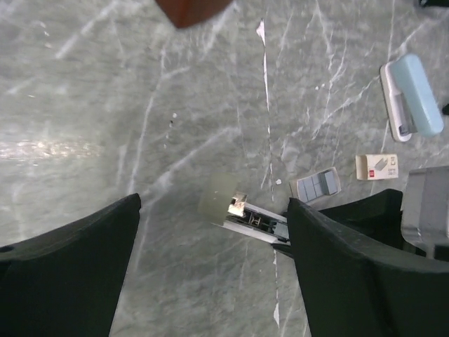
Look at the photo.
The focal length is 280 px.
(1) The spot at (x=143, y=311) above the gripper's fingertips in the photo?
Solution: No.
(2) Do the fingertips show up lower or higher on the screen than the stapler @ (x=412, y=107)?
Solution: Lower.
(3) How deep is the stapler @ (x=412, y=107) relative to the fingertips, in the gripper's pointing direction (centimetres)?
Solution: 19.7
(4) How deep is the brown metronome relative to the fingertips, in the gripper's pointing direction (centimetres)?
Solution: 17.2
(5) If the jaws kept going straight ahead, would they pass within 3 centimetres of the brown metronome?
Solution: No.
